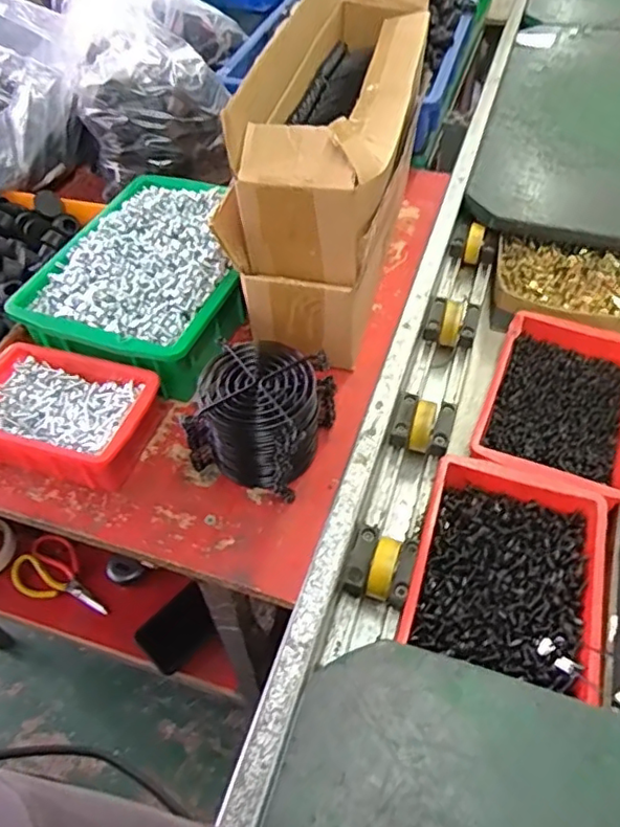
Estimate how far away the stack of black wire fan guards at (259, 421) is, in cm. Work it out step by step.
Opposite edges: (287, 346), (240, 486)
Actual span across the view ≈ 11.8 cm
Apparent span = sqrt((287 - 240)^2 + (486 - 346)^2) = 148 px
Focal length ≈ 610 px
Depth = focal length * actual span / apparent span = 610 * 11.8 / 148 = 48.6 cm
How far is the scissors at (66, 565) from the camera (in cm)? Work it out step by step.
Opposite edges: (12, 584), (107, 607)
Actual span across the view ≈ 14.3 cm
Apparent span = sqrt((107 - 12)^2 + (607 - 584)^2) = 98 px
Depth = focal length * actual span / apparent span = 610 * 14.3 / 98 = 89.0 cm
